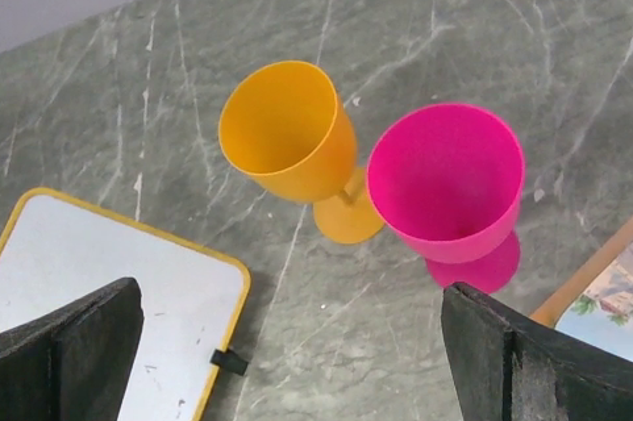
### After rotating the frame by 180°, which direction from the pink plastic goblet at (x=446, y=167), right or left, would you look to find the orange plastic goblet at (x=288, y=137)?
right

### Turn this photo 90° to the right: does the orange plastic goblet at (x=288, y=137) end up above or below the pink plastic goblet at (x=446, y=167)?
above

### Is the whiteboard at (x=62, y=246) neither right of the centre nor in the exact middle of the photo?
yes

### If an object sitting exactly at the photo's centre swapped places with the whiteboard at (x=62, y=246), which way would the whiteboard at (x=62, y=246) move, right or left?
right

